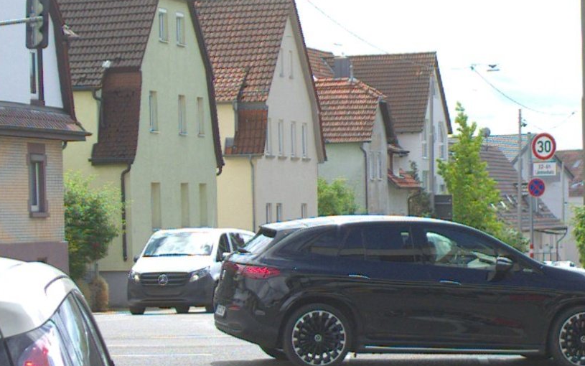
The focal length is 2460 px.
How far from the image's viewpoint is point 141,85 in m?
75.5

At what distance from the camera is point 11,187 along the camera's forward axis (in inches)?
2527

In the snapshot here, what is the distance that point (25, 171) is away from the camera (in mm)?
64933

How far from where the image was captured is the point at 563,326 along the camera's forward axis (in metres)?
27.4

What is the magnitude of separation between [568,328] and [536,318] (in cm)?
46

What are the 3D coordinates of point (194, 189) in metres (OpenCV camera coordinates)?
(-3.14, 0.19, 78.78)

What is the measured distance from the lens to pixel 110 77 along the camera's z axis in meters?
75.4

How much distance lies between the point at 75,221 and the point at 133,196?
657 cm

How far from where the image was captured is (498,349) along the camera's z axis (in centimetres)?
2711

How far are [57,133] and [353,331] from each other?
131ft

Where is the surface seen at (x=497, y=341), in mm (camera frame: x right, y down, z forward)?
(2255, 1727, 27063)

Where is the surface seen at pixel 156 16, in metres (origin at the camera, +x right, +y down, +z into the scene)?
(-4.24, -5.16, 76.89)

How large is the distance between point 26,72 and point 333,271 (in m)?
39.0

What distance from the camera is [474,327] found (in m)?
27.1

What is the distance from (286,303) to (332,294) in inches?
22.7

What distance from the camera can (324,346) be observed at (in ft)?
87.6

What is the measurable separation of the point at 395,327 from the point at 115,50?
1977 inches

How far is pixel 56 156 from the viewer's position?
220ft
